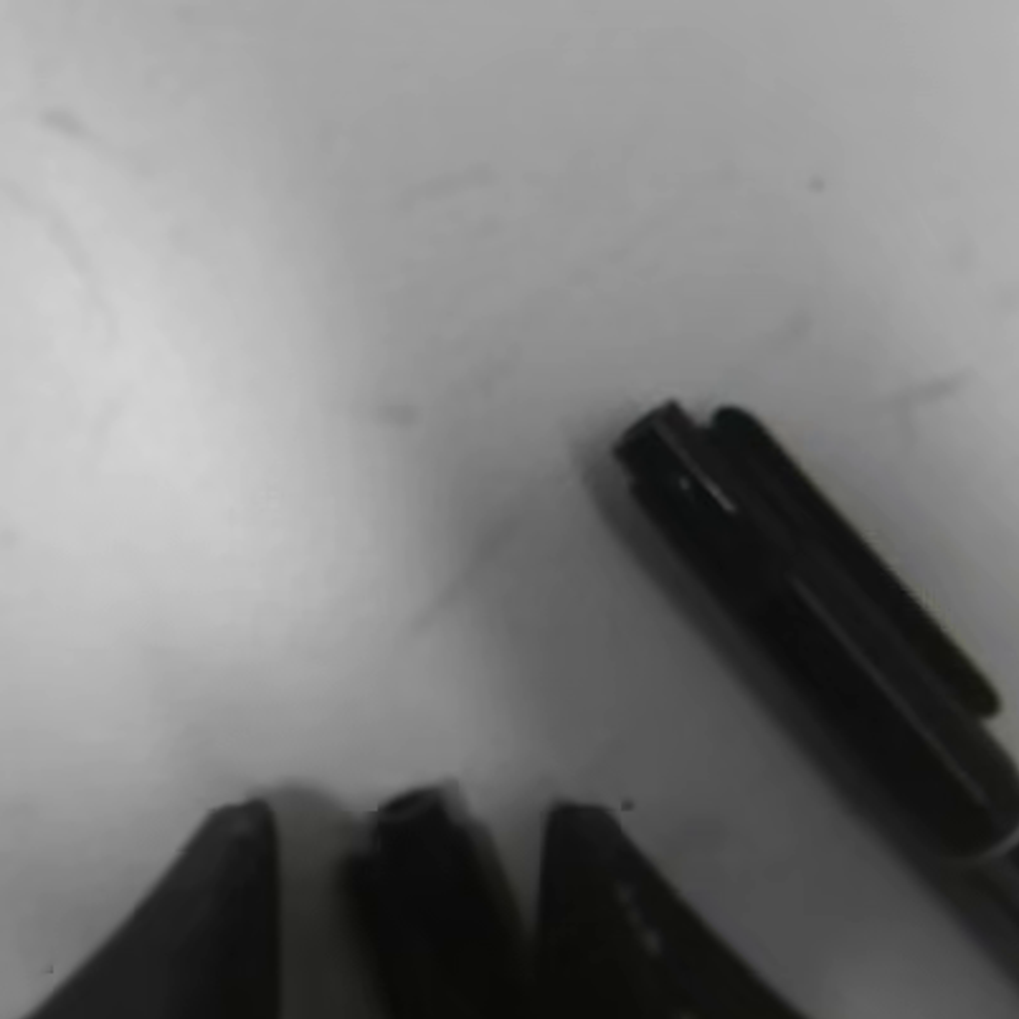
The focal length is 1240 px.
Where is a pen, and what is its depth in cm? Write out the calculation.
Location: (809, 589)
Endpoints: (885, 794), (998, 700)
Size in pixels = sqrt((998 - 885)^2 + (794 - 700)^2) = 147 px
True size: about 1.4 cm
Depth = focal length * true size / size in pixels = 1240 * 1.4 / 147 = 11.8 cm
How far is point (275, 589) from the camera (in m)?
0.12
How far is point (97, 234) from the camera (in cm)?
12.0
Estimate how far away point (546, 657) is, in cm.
12.3
